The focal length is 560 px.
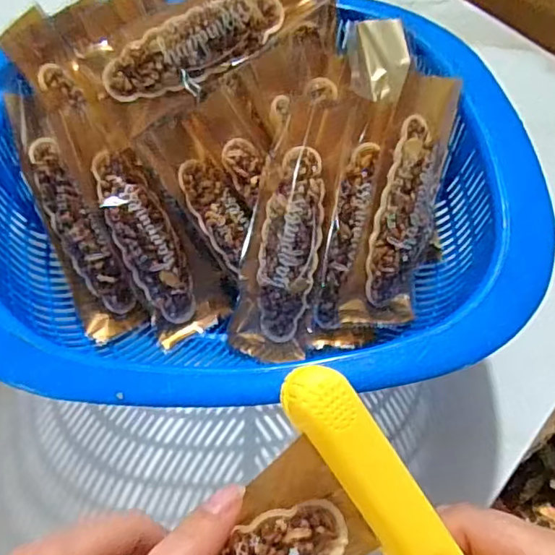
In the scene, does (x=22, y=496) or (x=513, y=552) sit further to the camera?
(x=22, y=496)

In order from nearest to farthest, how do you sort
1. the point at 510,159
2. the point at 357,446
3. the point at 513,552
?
1. the point at 357,446
2. the point at 513,552
3. the point at 510,159

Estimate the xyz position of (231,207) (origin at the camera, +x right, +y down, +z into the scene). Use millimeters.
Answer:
(-26, -39, 310)

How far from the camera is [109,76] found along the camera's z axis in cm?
29.0

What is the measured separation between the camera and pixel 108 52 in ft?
0.950

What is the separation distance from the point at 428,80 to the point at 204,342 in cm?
19.4

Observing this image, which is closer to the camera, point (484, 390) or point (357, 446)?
point (357, 446)

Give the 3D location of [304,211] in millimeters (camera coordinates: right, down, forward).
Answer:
(14, -34, 290)

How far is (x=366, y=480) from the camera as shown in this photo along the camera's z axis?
17.2cm

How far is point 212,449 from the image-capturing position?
30.6 centimetres

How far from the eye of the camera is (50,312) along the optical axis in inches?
11.64

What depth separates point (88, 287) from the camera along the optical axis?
312mm

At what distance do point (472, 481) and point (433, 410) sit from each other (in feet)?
0.138

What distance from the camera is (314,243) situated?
0.296 m

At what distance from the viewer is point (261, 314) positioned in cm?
31.2

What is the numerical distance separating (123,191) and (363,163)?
0.132 meters

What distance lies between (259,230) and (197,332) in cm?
7.3

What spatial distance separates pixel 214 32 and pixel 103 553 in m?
0.245

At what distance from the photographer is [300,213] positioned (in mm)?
288

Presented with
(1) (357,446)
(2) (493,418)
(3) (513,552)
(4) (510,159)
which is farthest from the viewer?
(2) (493,418)

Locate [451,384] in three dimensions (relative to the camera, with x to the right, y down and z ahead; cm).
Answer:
(10.3, 6.3, 33.0)

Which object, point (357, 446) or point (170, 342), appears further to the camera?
point (170, 342)

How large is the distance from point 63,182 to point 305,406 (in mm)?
198
